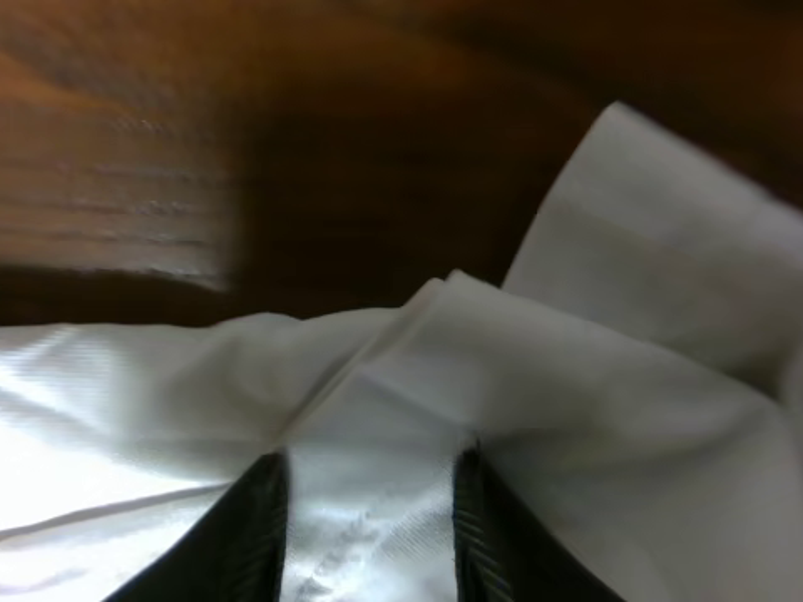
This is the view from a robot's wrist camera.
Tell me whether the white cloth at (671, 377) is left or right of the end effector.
Right
